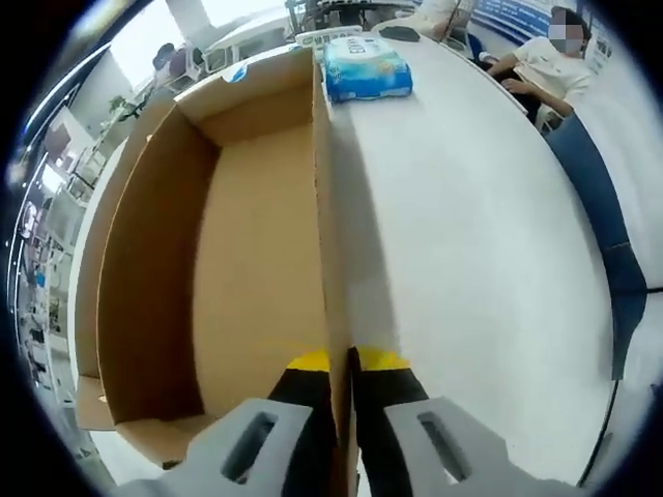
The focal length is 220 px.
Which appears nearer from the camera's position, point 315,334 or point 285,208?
point 315,334

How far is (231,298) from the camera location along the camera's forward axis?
151mm

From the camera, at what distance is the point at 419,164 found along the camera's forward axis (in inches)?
6.82

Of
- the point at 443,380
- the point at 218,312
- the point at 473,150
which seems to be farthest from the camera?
the point at 473,150

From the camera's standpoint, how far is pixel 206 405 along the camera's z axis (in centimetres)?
12.6

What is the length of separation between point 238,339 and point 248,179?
0.143 meters

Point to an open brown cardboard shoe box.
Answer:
(250,260)

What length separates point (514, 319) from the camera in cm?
12.0

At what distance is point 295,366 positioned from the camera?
85 mm

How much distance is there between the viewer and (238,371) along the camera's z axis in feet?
0.437

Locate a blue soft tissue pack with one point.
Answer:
(369, 67)

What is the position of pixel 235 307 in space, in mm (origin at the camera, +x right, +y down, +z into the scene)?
(-82, 41, 149)

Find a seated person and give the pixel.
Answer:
[548, 67]

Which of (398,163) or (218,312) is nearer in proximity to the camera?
(218,312)

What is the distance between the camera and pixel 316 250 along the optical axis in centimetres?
15.6

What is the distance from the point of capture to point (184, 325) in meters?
0.146

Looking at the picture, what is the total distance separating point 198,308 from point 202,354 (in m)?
0.040

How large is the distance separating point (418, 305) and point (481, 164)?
0.149m

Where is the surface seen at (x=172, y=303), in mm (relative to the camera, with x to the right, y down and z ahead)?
(-143, 43, 139)

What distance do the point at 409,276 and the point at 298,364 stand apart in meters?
0.092
